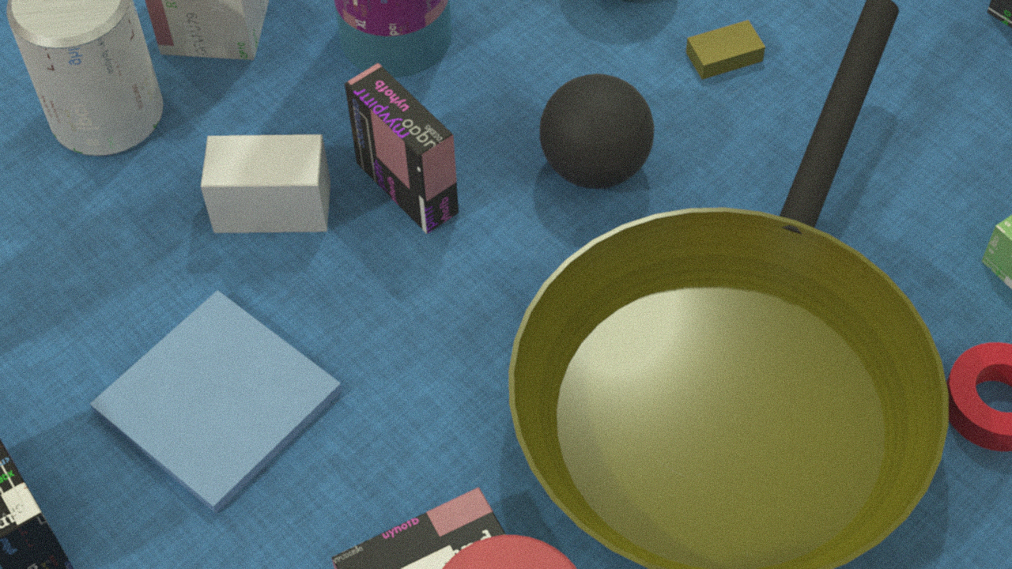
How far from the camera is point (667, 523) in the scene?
87.6 cm

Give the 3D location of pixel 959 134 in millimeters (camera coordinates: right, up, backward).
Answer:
(292, 96, -1030)

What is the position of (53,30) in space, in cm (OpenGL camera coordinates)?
(-26.8, 15.0, -94.6)

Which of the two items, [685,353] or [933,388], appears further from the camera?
[685,353]

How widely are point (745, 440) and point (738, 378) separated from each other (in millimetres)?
40

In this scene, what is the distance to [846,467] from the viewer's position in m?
0.893

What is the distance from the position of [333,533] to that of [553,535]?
12.1cm

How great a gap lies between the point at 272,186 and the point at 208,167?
0.042 metres

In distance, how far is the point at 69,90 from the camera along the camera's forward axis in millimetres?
975

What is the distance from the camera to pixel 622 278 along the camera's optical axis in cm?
94.9

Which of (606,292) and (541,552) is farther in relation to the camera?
(606,292)

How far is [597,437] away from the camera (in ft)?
2.974

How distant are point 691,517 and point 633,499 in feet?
0.108

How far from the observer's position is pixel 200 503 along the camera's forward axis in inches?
35.13

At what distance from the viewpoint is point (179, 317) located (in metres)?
0.962

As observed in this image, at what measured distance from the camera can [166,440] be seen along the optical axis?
2.969 ft

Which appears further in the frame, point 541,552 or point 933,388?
point 933,388
